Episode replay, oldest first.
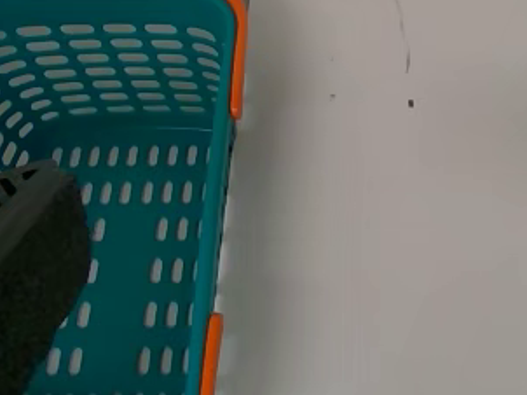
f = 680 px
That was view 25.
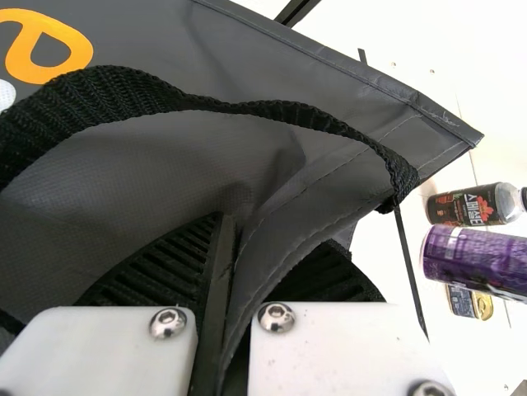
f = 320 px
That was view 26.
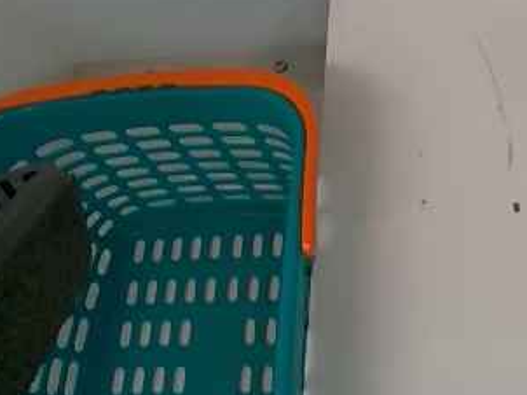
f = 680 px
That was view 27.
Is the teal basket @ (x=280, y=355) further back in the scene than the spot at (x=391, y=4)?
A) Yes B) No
B) No
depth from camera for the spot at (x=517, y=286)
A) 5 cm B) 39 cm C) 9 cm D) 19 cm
B) 39 cm
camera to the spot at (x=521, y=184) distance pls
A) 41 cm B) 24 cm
A) 41 cm
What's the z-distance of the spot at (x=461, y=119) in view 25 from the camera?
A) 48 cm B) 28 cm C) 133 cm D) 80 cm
A) 48 cm
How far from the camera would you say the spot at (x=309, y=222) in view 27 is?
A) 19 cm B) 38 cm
B) 38 cm
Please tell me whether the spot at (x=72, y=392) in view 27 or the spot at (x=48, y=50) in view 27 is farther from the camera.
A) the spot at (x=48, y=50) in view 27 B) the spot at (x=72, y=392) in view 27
A) the spot at (x=48, y=50) in view 27
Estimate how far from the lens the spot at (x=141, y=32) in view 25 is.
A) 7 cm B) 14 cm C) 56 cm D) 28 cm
C) 56 cm
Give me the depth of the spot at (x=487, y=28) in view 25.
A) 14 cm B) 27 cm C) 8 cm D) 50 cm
D) 50 cm
